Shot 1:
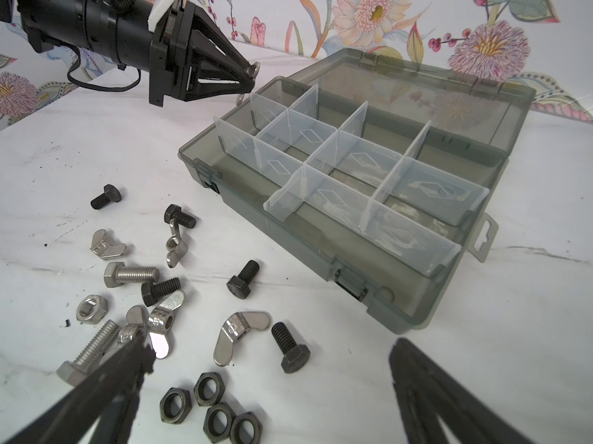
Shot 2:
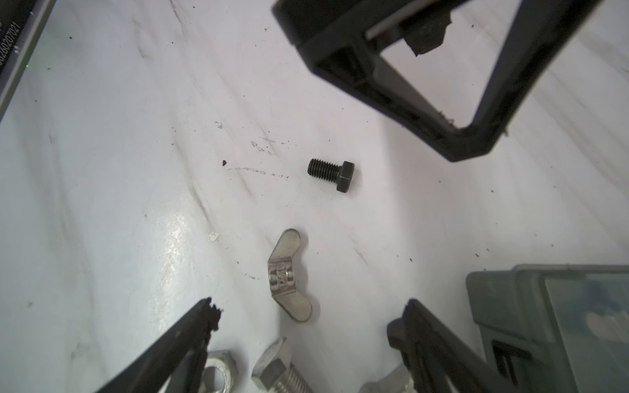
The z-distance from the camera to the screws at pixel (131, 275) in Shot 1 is 23.9cm.
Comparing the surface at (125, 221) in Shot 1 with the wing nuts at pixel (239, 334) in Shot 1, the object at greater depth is the surface at (125, 221) in Shot 1.
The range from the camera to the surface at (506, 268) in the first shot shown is 25.4cm.
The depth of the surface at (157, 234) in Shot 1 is 28.3cm.
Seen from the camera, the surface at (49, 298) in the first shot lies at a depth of 24.2cm.
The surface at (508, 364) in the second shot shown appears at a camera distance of 12.4cm.
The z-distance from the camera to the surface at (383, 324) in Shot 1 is 22.5cm.
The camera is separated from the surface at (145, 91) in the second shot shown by 19.4cm.
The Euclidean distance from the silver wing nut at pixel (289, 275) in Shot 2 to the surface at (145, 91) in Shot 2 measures 19.2cm.
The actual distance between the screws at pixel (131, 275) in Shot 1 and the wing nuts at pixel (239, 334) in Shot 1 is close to 13.0cm.
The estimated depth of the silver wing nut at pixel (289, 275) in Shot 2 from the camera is 14.4cm.
